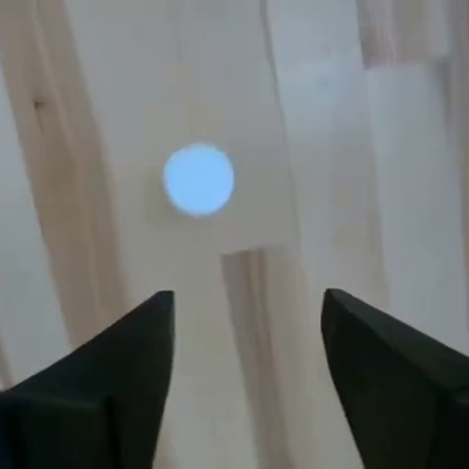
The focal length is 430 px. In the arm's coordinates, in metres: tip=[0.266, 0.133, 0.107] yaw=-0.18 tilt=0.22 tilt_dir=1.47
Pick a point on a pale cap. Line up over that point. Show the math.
Pale cap: pixel (199, 179)
Where the gripper would land: (235, 243)
Gap right in the image ≈ -0.016 m
Gap up in the image ≈ 0.034 m
Image right, in the arm's axes = (cos(yaw), sin(yaw)) = (cos(-0.18), sin(-0.18)) = (0.984, -0.179)
Image up, in the arm's axes = (-sin(yaw), cos(yaw)) = (0.179, 0.984)
Move = gap right * image right + gap up * image up = -0.016 * (0.984, -0.179) + 0.034 * (0.179, 0.984) = (-0.010, 0.036) m
Goal = tip + move = (0.266, 0.133) + (-0.010, 0.036) = (0.256, 0.169) m
Length of the move = sqrt((-0.010)^2 + 0.036^2) = 0.037 m
Lined up before moving (within 0.02 m)? 0.037 >= 0.02, so no
